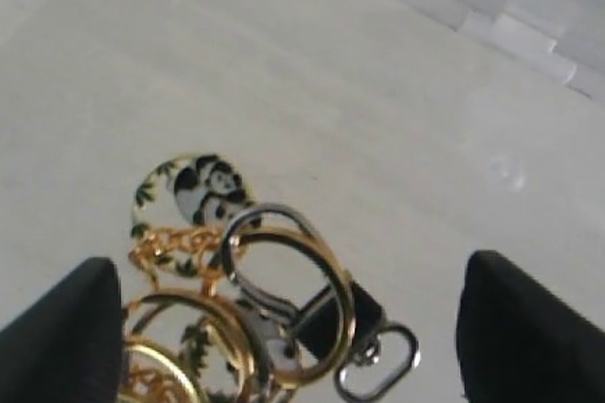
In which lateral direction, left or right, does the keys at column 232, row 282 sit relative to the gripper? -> Left, that's it.
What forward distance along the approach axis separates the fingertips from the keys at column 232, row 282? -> 0.9 cm more.
